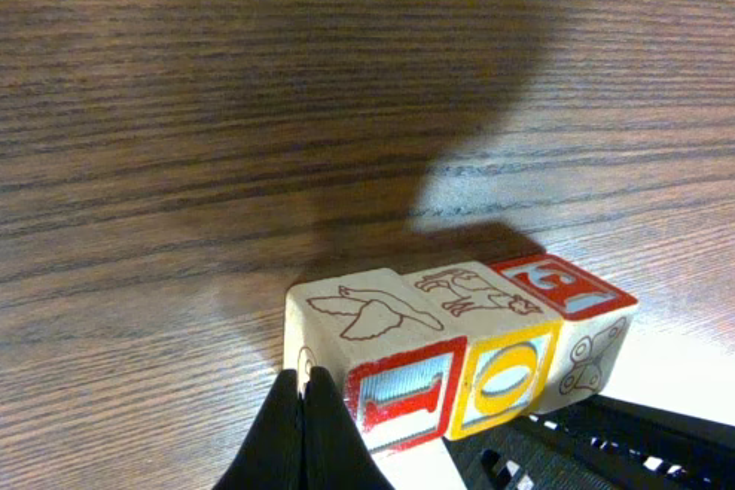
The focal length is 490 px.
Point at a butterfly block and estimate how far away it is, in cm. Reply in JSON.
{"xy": [595, 306], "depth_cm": 12.4}
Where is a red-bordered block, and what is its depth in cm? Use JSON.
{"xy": [400, 386], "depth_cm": 9.9}
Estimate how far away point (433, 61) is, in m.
0.109
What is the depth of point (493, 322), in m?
0.110
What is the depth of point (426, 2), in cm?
10.2
